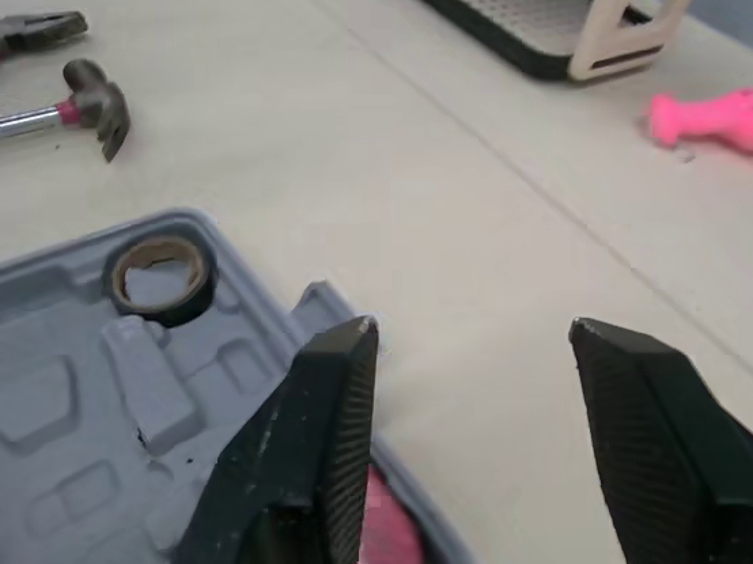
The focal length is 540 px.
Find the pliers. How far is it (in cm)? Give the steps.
Location: (34, 31)
Endpoints: (38, 13), (45, 47)
Size in the image = √((45 − 38)² + (47 − 13)²) = 35 px
Actual size ≈ 2.1 cm
Depth = focal length × actual size ÷ size in the image = 540 × 2.1 ÷ 35 = 32.4 cm
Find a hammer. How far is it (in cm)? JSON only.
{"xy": [95, 105], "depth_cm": 27.6}
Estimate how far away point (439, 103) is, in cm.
35.4
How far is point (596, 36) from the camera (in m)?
0.360
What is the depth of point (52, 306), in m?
0.207
